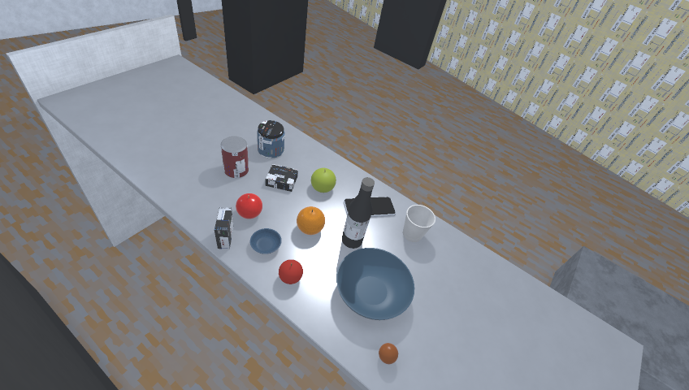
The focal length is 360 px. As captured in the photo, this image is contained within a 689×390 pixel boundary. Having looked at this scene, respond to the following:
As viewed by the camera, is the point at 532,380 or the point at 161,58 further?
the point at 161,58

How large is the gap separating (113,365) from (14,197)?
1174 mm

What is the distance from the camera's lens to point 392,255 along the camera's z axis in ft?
3.050

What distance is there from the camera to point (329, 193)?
1.112 m

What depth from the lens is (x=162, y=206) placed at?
98.5 cm

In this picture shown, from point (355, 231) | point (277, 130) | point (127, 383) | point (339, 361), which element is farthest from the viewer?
point (127, 383)

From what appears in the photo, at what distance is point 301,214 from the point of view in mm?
961

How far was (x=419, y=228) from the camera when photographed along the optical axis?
970mm

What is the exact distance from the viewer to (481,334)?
0.871m

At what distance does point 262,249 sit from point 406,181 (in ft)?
5.546

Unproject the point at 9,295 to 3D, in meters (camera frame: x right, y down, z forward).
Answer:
(-0.694, 0.208, 0.742)

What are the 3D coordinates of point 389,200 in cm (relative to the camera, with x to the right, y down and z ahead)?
(14.1, 1.6, 112.1)

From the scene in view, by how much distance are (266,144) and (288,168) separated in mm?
107

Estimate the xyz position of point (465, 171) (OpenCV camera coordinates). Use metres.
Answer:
(0.891, -0.171, 2.650)

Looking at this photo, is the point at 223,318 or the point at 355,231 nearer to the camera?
the point at 355,231

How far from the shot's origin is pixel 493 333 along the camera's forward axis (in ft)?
2.879

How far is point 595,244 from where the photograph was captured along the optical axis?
2.339 metres

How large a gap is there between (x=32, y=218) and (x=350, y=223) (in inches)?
74.11

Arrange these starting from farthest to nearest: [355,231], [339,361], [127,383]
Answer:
[127,383]
[355,231]
[339,361]

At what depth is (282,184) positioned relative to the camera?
1078 mm

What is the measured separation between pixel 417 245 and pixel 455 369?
13.12 inches

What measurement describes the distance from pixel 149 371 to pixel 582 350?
153.9 centimetres

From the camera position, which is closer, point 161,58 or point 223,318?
point 161,58
